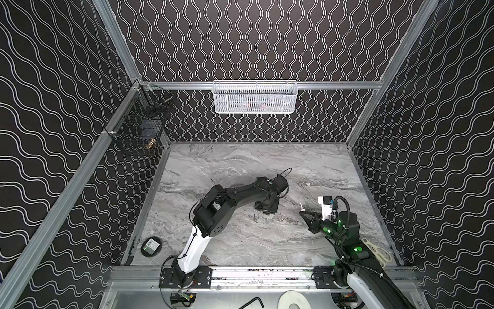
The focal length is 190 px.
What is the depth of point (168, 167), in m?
1.115
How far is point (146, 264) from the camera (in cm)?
79.5
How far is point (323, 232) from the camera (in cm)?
72.1
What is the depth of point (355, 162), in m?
1.198
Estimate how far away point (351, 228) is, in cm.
61.2
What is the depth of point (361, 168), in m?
1.149
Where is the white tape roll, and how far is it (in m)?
(289, 297), 0.711 m
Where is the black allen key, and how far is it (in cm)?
(257, 298), 71.4 cm
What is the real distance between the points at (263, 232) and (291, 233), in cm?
12.4
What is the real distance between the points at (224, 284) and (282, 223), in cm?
35.4
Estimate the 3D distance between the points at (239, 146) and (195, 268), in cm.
73.9
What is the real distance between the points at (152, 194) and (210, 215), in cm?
63.4
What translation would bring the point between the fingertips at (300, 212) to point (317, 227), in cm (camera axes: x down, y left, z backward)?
3.3, -3.7, 9.4
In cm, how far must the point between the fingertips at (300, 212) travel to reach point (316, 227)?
10.9
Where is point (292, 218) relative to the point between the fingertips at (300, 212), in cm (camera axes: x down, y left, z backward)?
5.9, 1.0, -10.6
